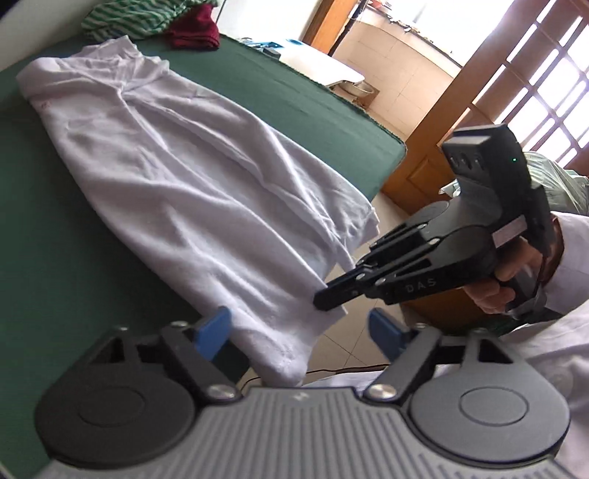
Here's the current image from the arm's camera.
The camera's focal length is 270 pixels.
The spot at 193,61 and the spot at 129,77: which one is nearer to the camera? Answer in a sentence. Checking the spot at 193,61 against the spot at 129,77, the one with less depth is the spot at 129,77.
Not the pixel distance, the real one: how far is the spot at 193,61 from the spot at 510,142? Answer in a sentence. The real-world distance between the spot at 193,61 and the spot at 510,142 is approximately 51.5cm.
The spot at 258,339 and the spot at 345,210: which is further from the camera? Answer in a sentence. In this photo, of the spot at 258,339 and the spot at 345,210, the more distant one is the spot at 345,210.
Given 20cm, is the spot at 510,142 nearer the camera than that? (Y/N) Y
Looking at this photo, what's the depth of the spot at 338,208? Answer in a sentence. The distance from the camera to the spot at 338,208 comes out to 28.5cm.
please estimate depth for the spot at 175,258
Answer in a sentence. Along the camera's viewing axis, the spot at 175,258 is 18.6cm out.
